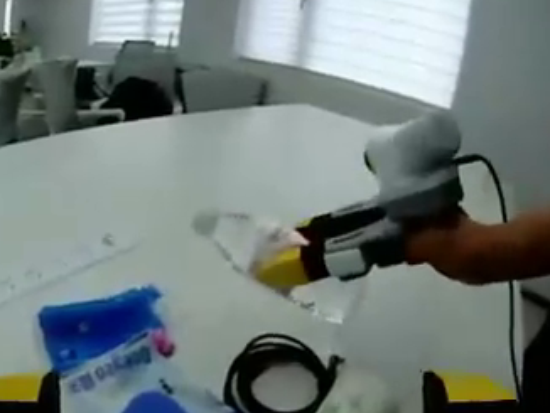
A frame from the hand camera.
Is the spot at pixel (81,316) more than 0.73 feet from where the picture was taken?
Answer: yes
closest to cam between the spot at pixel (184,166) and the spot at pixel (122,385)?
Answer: spot at pixel (122,385)
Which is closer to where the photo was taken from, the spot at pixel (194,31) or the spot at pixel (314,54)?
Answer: spot at pixel (314,54)
